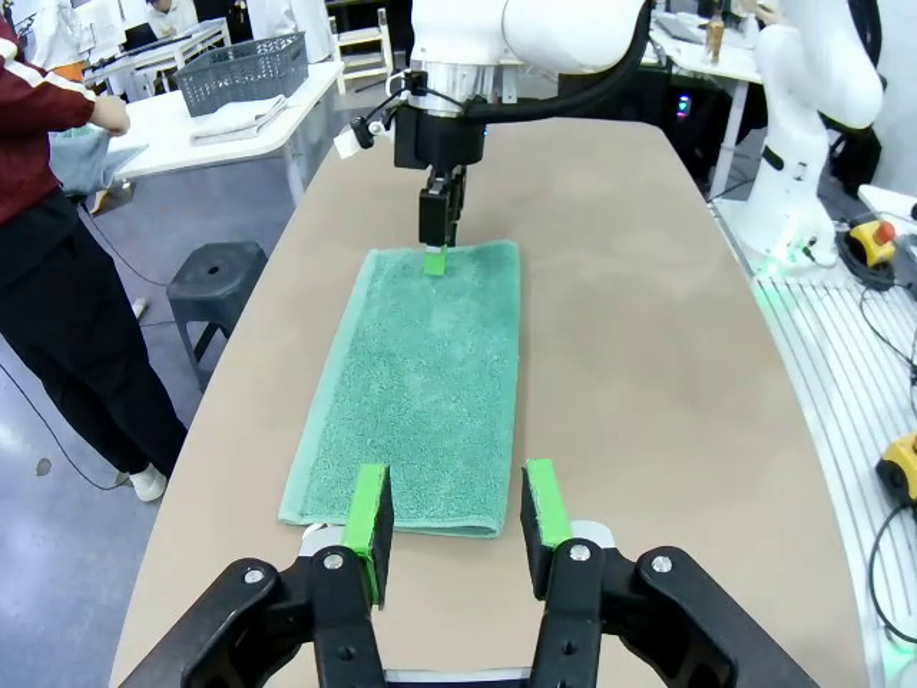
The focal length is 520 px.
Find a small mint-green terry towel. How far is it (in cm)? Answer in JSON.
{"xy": [416, 394], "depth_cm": 47.2}
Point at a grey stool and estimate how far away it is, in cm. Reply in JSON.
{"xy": [211, 287], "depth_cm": 133.8}
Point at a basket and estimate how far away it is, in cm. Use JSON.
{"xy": [255, 70], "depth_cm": 103.0}
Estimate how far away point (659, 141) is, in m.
0.828
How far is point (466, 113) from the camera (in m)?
0.456
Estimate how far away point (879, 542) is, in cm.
44.9
